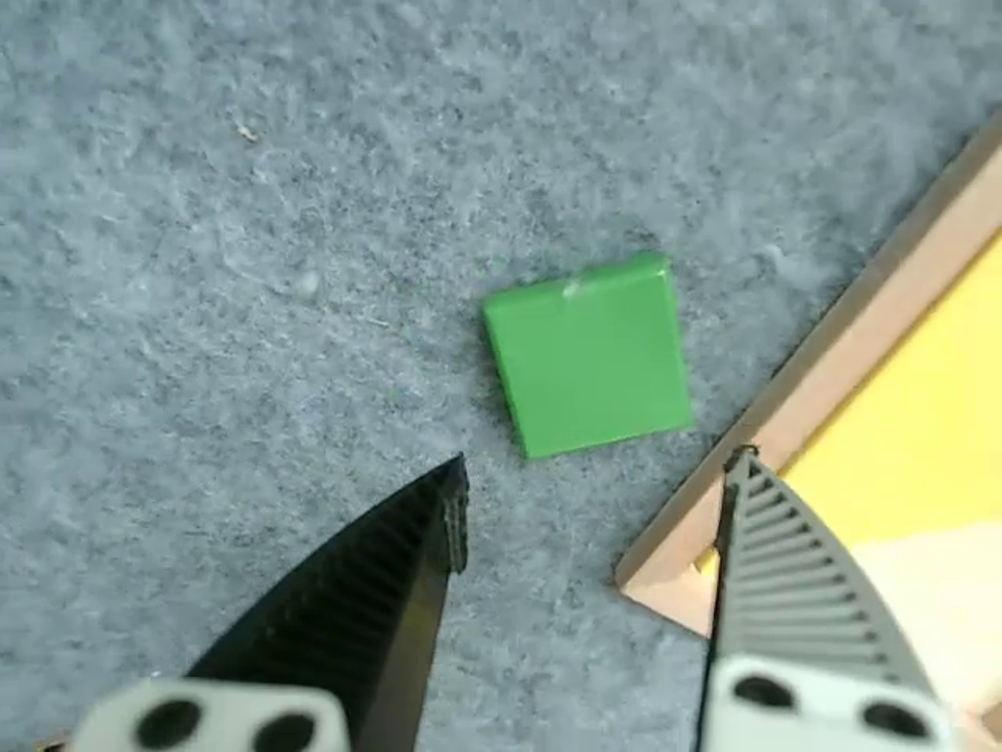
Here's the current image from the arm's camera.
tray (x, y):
column 814, row 392
